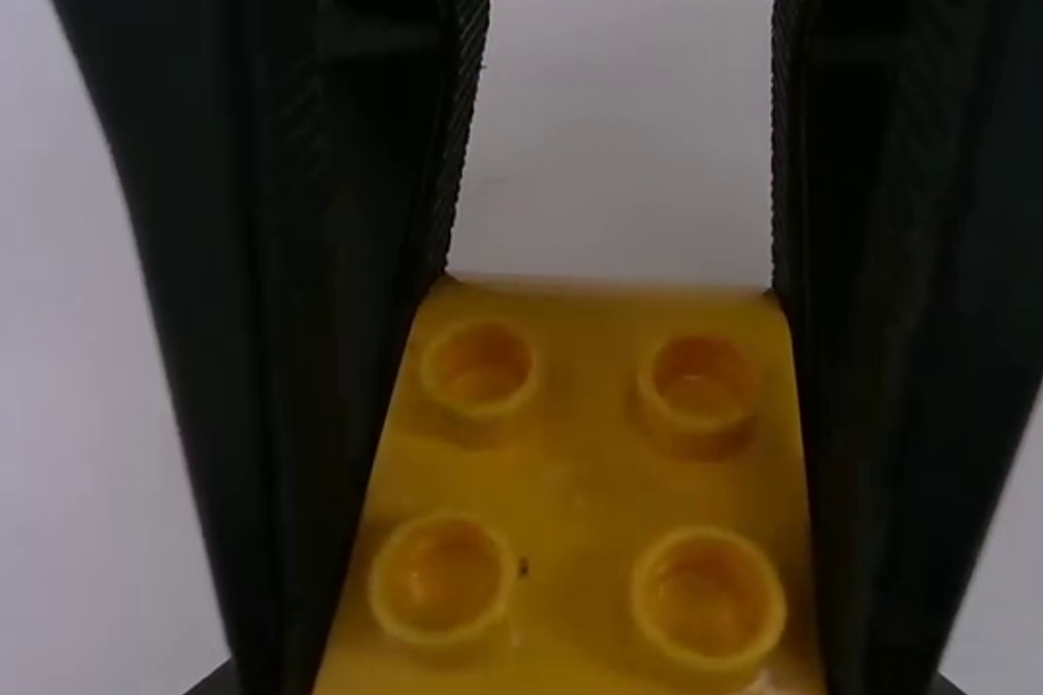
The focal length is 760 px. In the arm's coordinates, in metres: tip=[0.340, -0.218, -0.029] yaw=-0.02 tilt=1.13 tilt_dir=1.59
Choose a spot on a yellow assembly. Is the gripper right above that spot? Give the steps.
Yellow assembly: pixel (585, 501)
Going straight down, the gripper lands at: (564, 649)
Offset right in the picture ≈ 0.005 m
Offset up in the picture ≈ -0.005 m, ignoring height (the point only appears above the landing spot because of the viewpoint)
Picture right, in the arm's axes = (cos(yaw), sin(yaw)) = (cos(-0.02), sin(-0.02)) = (1.000, -0.020)
Picture up, in the arm's axes = (-sin(yaw), cos(yaw)) = (0.020, 1.000)
Move = offset right × picture right + offset up × picture up = 0.005 × (1.000, -0.020) + (-0.005) × (0.020, 1.000) = (0.005, -0.005) m
Target = tip + move = (0.340, -0.218) + (0.005, -0.005) = (0.345, -0.223) m
Distance to move = √(0.005² + (-0.005)²) = 0.007 m
Lined up (within 0.02 m)? 0.007 < 0.02, so yes
